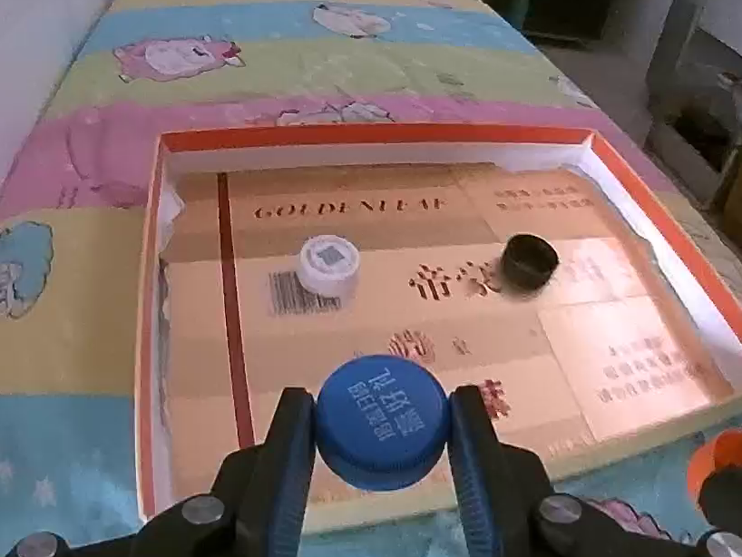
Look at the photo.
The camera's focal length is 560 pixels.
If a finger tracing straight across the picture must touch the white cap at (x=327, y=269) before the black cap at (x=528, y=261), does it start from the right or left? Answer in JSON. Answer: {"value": "left"}
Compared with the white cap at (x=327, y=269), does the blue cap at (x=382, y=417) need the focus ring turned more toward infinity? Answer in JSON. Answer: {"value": "no"}
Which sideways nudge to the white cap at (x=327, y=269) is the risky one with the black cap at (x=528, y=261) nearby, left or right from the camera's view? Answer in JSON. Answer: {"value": "right"}
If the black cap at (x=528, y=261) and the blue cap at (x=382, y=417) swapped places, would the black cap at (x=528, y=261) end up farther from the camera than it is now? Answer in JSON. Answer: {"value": "no"}
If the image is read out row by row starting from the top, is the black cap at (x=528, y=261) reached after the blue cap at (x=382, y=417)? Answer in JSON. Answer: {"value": "no"}
